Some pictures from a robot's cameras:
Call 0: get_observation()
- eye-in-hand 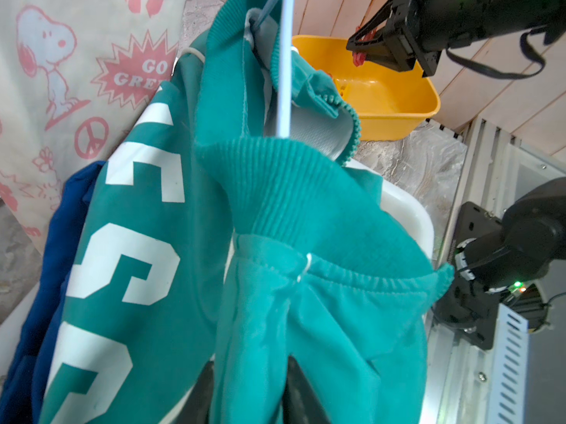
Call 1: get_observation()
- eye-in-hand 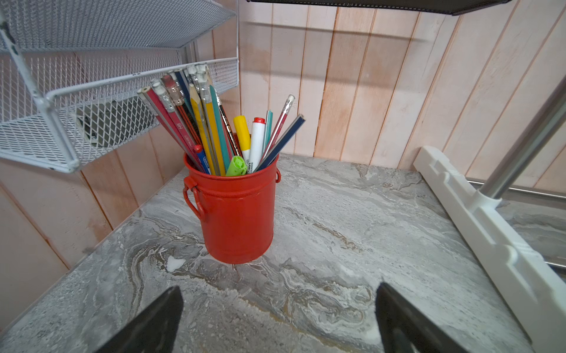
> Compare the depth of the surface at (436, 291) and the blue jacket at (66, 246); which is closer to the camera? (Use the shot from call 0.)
The surface at (436, 291), by the look of it.
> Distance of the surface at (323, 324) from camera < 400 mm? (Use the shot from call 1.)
yes
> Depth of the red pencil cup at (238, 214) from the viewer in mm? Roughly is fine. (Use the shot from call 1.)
About 194 mm.
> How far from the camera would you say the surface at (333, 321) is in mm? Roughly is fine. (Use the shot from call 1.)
That's 189 mm.
